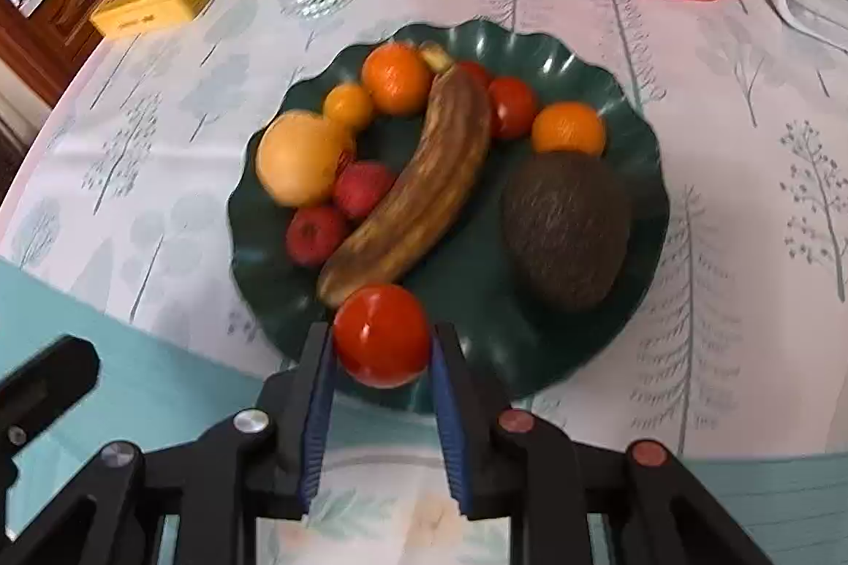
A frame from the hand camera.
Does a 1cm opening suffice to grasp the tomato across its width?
No.
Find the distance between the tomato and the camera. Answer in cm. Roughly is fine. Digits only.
11
